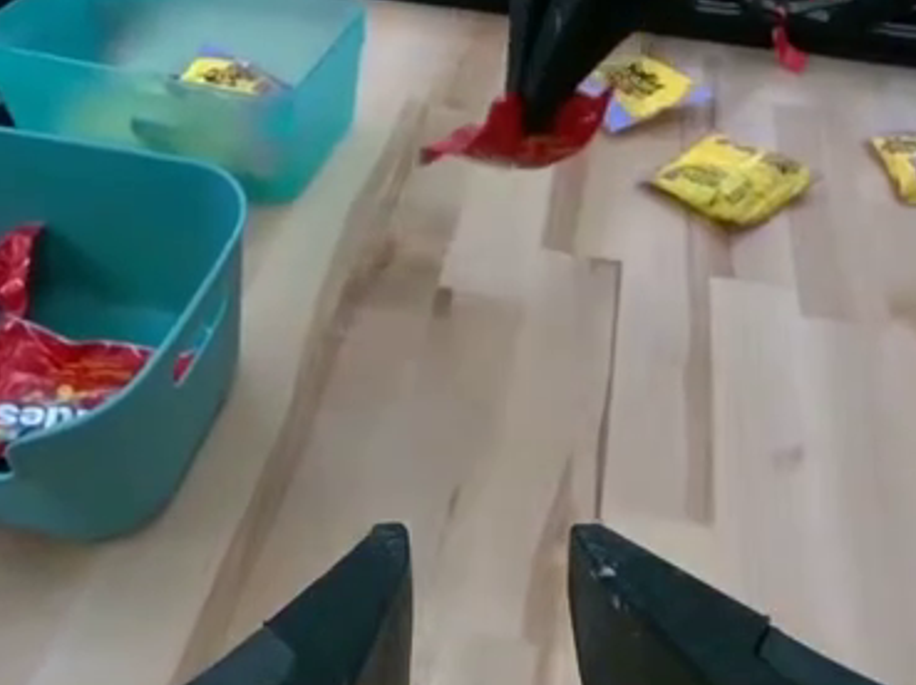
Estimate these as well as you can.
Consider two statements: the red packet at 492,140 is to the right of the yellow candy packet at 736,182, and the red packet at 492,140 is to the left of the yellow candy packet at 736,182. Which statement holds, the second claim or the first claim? the second claim
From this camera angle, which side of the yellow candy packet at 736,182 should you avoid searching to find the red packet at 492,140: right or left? right
